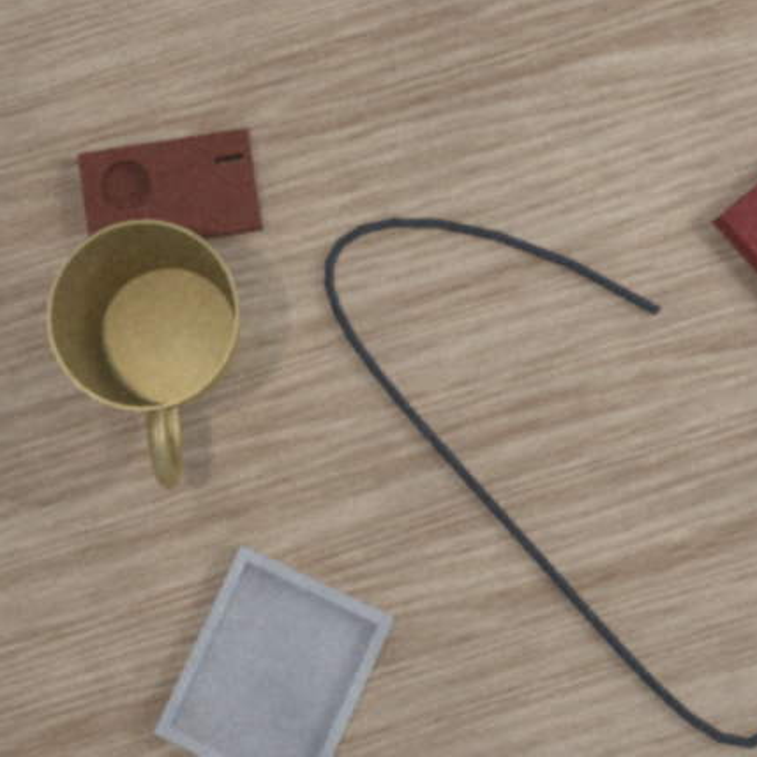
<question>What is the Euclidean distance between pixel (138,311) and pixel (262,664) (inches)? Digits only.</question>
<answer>8</answer>
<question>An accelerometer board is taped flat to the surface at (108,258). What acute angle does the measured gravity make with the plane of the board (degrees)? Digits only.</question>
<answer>4</answer>
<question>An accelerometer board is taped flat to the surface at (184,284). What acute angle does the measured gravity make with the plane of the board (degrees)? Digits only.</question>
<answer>90</answer>
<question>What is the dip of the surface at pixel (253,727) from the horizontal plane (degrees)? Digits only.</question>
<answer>0</answer>
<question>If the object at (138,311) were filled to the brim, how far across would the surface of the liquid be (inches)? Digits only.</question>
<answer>3</answer>
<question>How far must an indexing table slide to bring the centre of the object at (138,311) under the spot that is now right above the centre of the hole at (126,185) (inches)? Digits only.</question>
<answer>3</answer>
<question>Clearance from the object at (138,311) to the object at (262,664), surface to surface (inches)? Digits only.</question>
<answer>2</answer>
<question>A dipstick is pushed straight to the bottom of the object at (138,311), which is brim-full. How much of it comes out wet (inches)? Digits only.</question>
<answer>3</answer>
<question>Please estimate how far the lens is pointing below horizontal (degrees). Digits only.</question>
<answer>85</answer>
